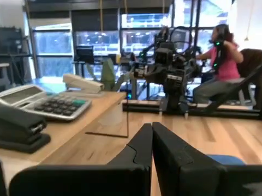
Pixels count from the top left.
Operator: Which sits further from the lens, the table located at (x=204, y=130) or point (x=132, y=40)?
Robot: Seen from the camera, of point (x=132, y=40) and the table located at (x=204, y=130) the further one is point (x=132, y=40).
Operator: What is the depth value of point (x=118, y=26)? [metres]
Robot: The scene depth at point (x=118, y=26) is 4.22 m.
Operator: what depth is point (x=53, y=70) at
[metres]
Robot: Point (x=53, y=70) has a depth from the camera of 4.58 m.
